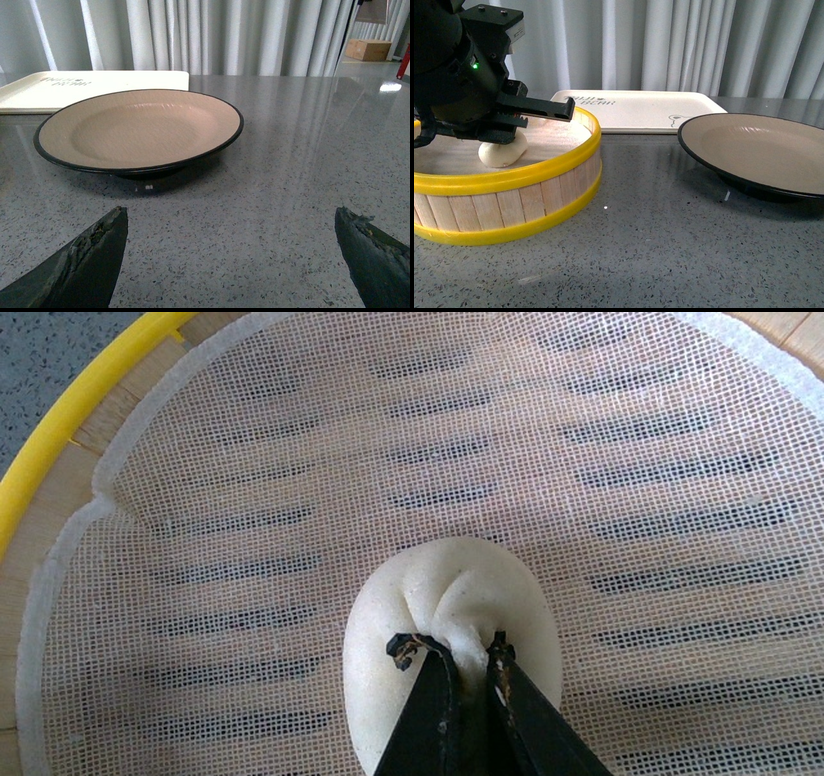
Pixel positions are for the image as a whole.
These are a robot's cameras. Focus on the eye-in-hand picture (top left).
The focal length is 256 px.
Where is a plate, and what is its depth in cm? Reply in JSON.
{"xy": [138, 128], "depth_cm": 33.0}
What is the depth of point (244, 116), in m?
0.432
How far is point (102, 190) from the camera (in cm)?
25.3
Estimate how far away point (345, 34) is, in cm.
66.2
